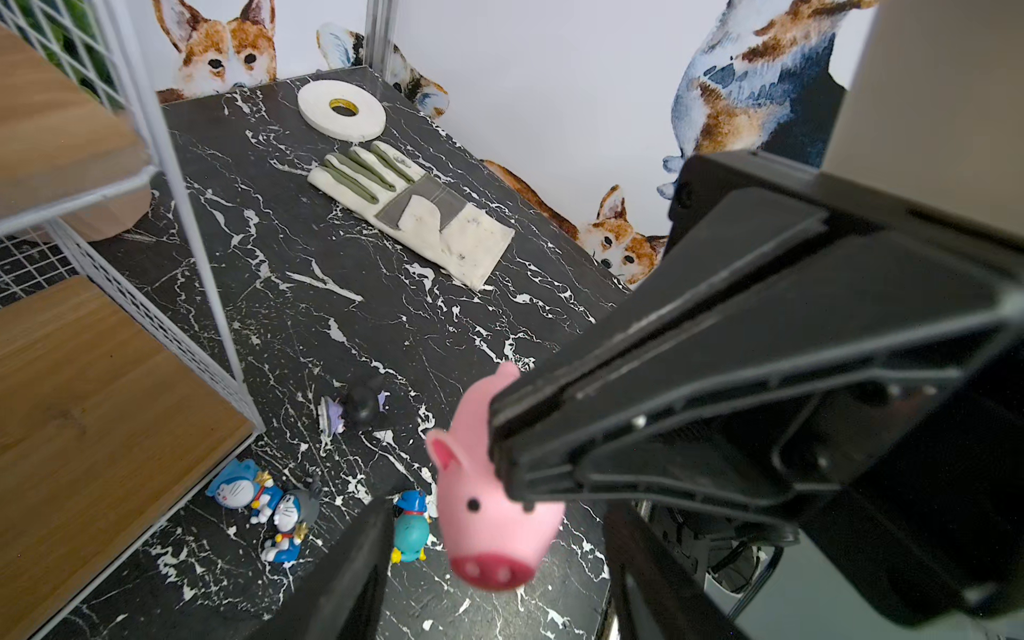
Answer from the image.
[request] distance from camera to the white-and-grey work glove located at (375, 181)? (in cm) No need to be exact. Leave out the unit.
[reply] 48
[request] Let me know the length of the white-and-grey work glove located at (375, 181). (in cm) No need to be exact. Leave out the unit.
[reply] 26
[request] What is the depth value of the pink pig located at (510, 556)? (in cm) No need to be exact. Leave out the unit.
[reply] 7
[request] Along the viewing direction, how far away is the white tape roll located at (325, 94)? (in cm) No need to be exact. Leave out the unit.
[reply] 53
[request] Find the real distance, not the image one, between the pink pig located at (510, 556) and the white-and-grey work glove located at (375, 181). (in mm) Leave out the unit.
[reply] 495
